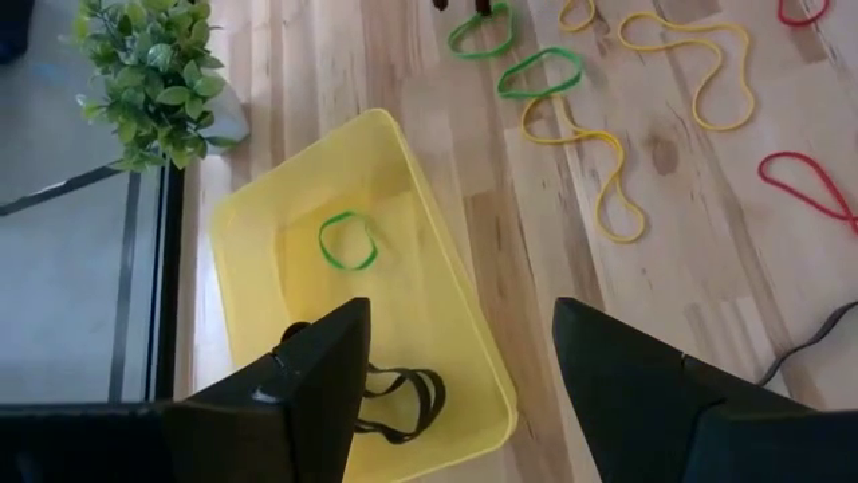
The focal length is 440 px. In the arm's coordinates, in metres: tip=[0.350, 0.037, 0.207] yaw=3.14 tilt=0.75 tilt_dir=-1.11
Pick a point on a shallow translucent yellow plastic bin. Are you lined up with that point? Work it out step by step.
Shallow translucent yellow plastic bin: at (355, 173)
Where the gripper would land if it went straight down: (569, 360)
Gap right in the image ~ -0.169 m
Gap up in the image ~ 0.168 m
Image right, in the arm's axes = (cos(yaw), sin(yaw)) = (cos(3.14), sin(3.14)) = (-1.000, 0.002)
Image up, in the arm's axes = (-sin(yaw), cos(yaw)) = (-0.002, -1.000)
Move = gap right * image right + gap up * image up = -0.169 * (-1.000, 0.002) + 0.168 * (-0.002, -1.000) = (0.169, -0.168) m
Target = tip + move = (0.350, 0.037) + (0.169, -0.168) = (0.519, -0.131) m
Distance to move = sqrt(0.169**2 + (-0.168)**2) = 0.238 m
Lined up (within 0.02 m)? 0.238 >= 0.02, so no
